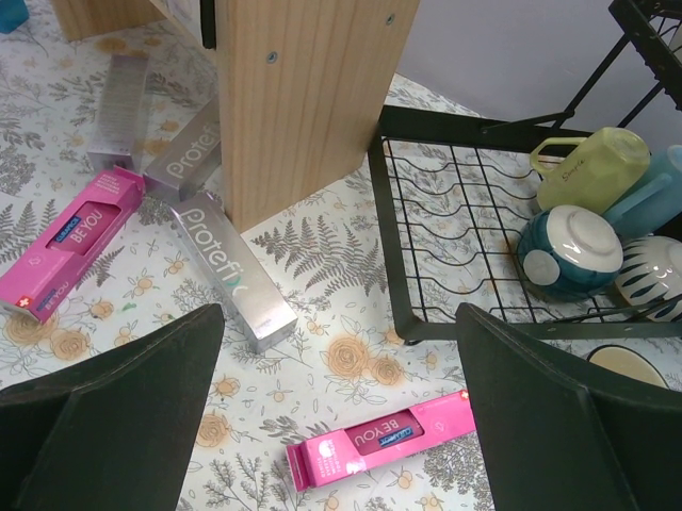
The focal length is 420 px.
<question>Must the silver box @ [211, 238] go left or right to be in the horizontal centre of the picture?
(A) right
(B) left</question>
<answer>A</answer>
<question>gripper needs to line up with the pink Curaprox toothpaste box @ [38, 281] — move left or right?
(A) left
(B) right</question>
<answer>A</answer>
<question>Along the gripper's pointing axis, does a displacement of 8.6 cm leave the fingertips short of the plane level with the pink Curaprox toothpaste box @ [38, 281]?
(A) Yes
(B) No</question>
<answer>A</answer>
